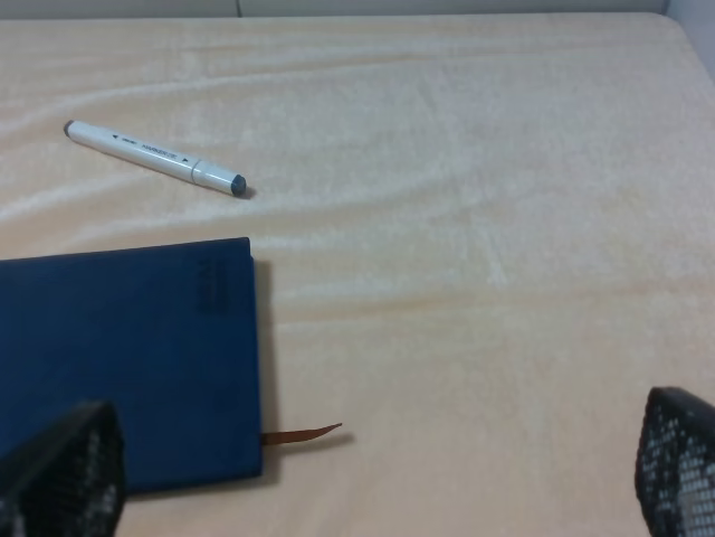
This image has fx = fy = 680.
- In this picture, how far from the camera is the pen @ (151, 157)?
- 19.7 inches
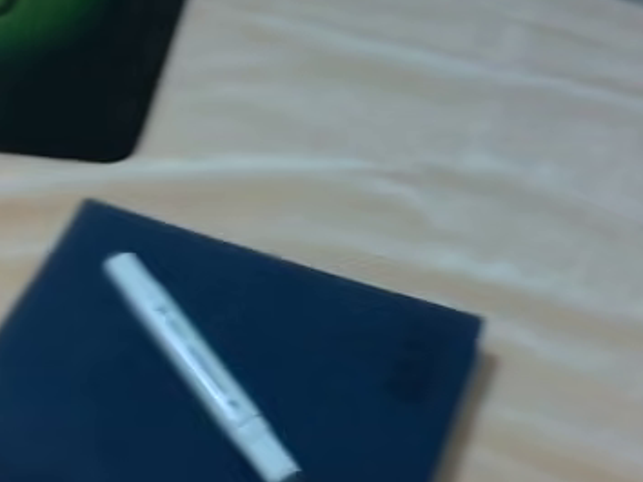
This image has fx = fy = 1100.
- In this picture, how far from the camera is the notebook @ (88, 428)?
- 18.6 inches
